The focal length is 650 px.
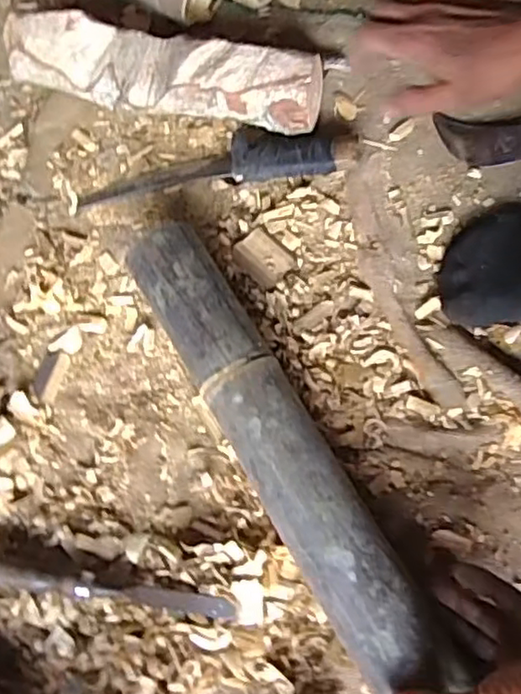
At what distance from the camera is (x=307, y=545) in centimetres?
49.4

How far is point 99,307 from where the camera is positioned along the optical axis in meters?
0.630

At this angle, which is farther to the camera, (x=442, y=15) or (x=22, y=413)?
(x=22, y=413)

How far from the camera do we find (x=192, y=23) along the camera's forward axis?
0.694 m

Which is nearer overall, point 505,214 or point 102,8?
point 505,214

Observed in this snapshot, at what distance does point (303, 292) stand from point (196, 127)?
0.219 metres

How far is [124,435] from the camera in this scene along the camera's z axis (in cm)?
59.4

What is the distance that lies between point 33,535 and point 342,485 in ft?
0.915

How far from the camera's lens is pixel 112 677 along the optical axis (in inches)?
21.25

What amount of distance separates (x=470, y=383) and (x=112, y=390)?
0.328m

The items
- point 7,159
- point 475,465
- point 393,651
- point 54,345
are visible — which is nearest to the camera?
point 393,651

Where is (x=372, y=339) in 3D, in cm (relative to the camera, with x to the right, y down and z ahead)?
(10.3, -0.7, 60.0)

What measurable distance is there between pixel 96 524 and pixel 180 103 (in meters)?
0.410

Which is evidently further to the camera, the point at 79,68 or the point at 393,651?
the point at 79,68

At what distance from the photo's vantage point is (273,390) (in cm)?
52.8

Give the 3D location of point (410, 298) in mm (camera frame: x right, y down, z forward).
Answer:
(141, -46, 605)

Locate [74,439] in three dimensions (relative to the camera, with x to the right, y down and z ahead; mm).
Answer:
(-174, 86, 602)

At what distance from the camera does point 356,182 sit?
64.0 cm

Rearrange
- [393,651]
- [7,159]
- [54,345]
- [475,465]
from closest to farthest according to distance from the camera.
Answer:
1. [393,651]
2. [475,465]
3. [54,345]
4. [7,159]

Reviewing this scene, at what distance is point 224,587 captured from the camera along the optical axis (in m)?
0.537

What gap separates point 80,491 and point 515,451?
1.264 feet

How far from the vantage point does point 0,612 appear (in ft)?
1.817
